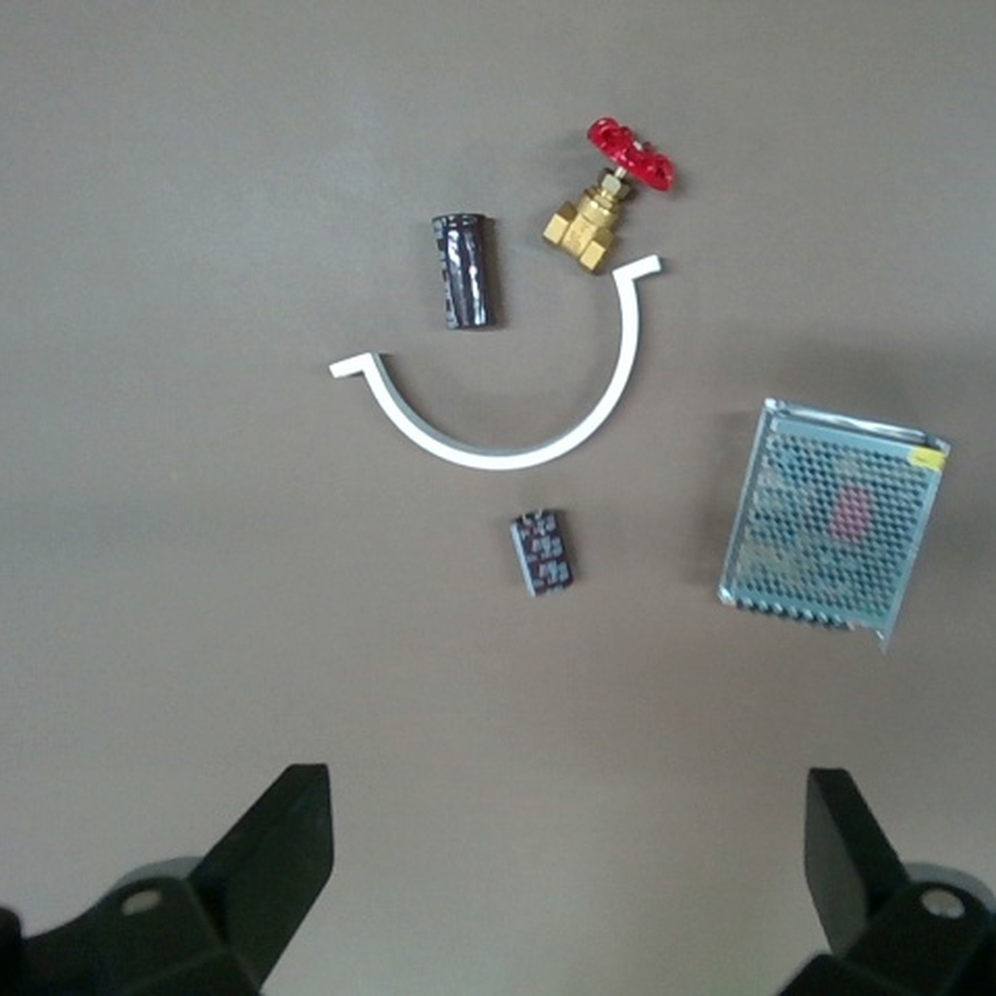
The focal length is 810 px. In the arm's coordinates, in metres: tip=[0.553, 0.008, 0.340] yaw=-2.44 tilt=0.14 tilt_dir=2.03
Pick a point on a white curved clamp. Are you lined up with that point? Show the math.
White curved clamp: at (434, 440)
Where the gripper would land: (621, 482)
Offset right in the image ≈ -0.108 m
Offset up in the image ≈ 0.030 m
Image right, in the arm's axes = (cos(yaw), sin(yaw)) = (cos(-2.44), sin(-2.44)) = (-0.764, -0.645)
Image up, in the arm's axes = (-sin(yaw), cos(yaw)) = (0.645, -0.764)
Move = offset right · image right + offset up · image up = -0.108 · (-0.764, -0.645) + 0.030 · (0.645, -0.764) = (0.102, 0.047) m
Target = tip + move = (0.553, 0.008) + (0.102, 0.047) = (0.655, 0.055) m
Distance to move = √(0.102² + 0.047²) = 0.112 m
Lined up (within 0.02 m)? 0.112 ≥ 0.02, so no
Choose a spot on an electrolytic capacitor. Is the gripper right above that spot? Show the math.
Electrolytic capacitor: at (461, 233)
Where the gripper would land: (621, 482)
Offset right in the image ≈ -0.085 m
Offset up in the image ≈ 0.146 m
Image right, in the arm's axes = (cos(yaw), sin(yaw)) = (cos(-2.44), sin(-2.44)) = (-0.764, -0.645)
Image up, in the arm's axes = (-sin(yaw), cos(yaw)) = (0.645, -0.764)
Move = offset right · image right + offset up · image up = -0.085 · (-0.764, -0.645) + 0.146 · (0.645, -0.764) = (0.159, -0.057) m
Target = tip + move = (0.553, 0.008) + (0.159, -0.057) = (0.712, -0.049) m
Distance to move = √(0.159² + (-0.057)²) = 0.169 m
Lined up (within 0.02 m)? 0.169 ≥ 0.02, so no
